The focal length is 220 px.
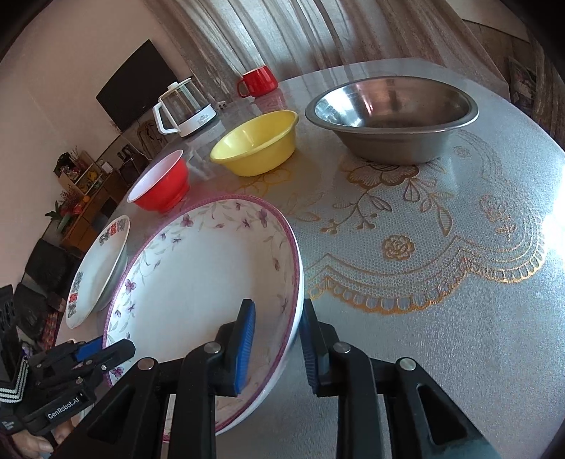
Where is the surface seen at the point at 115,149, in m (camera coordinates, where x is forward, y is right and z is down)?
(2.047, -2.065, -1.051)

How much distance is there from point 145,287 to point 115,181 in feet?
9.891

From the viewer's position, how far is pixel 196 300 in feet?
0.535

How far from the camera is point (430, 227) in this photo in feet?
0.423

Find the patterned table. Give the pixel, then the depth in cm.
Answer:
(424, 283), 10.9 cm

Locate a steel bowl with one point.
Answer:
[392, 118]

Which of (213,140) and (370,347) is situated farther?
(213,140)

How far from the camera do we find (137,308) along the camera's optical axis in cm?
17.6

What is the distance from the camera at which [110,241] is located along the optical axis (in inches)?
11.56

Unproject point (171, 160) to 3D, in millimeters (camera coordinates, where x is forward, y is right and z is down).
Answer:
(323, -182, -118)

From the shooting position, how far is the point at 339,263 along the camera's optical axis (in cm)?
14.2

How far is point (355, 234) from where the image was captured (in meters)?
0.151

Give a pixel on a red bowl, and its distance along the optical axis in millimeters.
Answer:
(161, 186), 261 millimeters

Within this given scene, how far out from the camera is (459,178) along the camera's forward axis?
14.2cm

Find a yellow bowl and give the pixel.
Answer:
[257,143]

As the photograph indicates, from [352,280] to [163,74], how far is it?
225.6 cm

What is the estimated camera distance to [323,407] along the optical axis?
0.086 meters

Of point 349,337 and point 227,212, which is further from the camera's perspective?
point 227,212

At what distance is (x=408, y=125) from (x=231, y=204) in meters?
0.210

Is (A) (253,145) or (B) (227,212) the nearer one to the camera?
(B) (227,212)

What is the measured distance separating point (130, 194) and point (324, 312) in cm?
33.3
